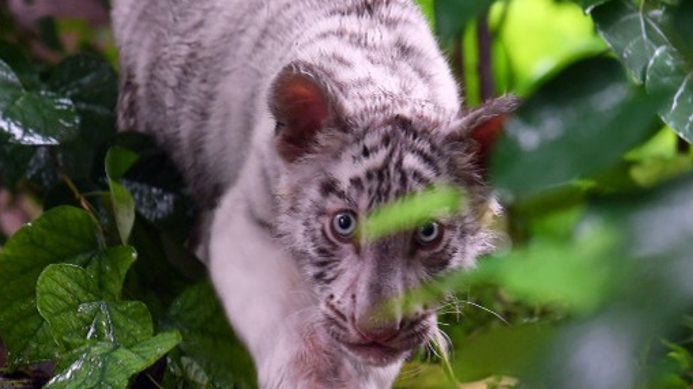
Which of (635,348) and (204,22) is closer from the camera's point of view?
(635,348)

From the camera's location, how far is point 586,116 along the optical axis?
1.06 meters

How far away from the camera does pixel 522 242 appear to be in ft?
12.3

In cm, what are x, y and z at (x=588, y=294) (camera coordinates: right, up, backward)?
(19, -8, -92)

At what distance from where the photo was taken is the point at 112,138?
9.92 ft

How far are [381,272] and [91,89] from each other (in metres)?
1.05

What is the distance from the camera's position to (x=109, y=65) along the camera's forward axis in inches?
121

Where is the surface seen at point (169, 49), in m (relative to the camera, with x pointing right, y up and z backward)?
(-0.56, 0.46, -3.60)

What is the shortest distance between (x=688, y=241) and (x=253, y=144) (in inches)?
85.5

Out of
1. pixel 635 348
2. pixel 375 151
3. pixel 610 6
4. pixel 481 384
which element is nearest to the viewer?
pixel 635 348

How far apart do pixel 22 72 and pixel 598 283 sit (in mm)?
2311

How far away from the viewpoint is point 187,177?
337 cm

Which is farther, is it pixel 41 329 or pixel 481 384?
pixel 481 384

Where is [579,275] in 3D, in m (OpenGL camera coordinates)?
(0.19, -0.06, -0.92)

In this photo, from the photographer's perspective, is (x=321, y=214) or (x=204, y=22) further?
(x=204, y=22)

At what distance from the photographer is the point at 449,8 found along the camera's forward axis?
1.14 meters

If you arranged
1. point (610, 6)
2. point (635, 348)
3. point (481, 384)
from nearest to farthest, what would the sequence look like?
point (635, 348) → point (610, 6) → point (481, 384)

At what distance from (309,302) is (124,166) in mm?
550

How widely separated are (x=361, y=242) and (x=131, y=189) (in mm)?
848

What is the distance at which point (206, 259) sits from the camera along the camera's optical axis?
10.8 feet

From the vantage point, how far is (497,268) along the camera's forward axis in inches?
36.1

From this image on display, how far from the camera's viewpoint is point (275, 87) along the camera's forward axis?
8.84 feet

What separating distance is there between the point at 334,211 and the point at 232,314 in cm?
34
